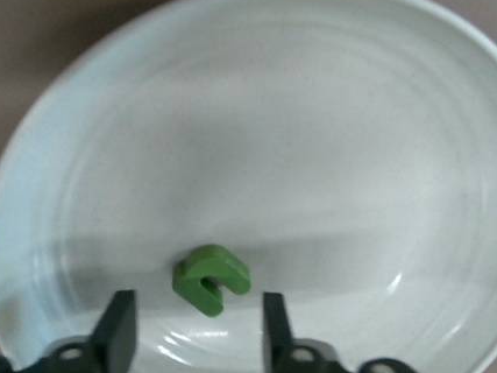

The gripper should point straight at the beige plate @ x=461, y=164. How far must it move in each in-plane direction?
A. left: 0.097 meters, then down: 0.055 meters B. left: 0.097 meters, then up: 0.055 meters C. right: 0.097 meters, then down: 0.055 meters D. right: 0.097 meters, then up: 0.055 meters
D
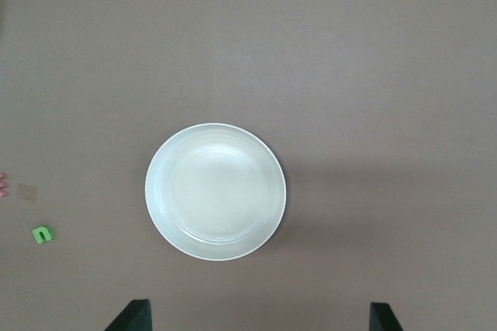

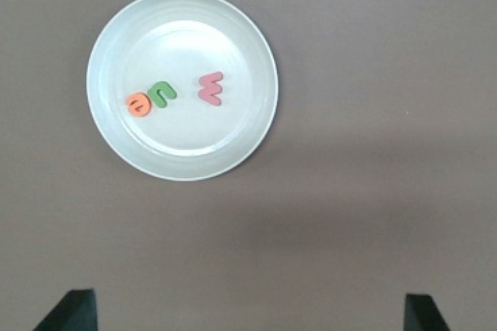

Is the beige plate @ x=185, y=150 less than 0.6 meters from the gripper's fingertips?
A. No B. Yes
B
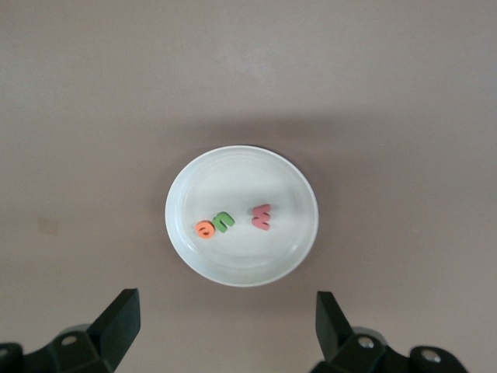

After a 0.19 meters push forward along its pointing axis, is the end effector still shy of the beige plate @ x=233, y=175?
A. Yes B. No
A
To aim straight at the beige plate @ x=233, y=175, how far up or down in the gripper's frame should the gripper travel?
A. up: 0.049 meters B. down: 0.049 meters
A
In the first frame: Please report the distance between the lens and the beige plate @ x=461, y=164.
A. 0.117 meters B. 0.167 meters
B
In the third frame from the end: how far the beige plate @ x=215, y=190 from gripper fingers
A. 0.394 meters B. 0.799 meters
A
